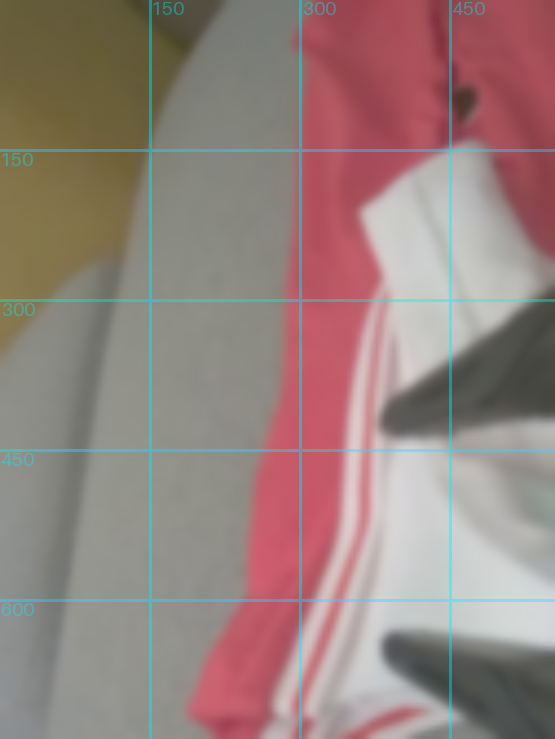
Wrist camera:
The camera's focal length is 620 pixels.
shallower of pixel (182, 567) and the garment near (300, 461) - The garment near (300, 461)
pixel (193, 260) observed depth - 37.7 cm
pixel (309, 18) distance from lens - 32.5 cm
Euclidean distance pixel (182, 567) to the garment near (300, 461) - 8.7 cm
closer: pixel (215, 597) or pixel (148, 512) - Pixel (215, 597)
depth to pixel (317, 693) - 14.1 cm
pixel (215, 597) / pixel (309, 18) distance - 26.4 cm
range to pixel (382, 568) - 15.0 cm
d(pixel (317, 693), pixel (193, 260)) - 27.9 cm
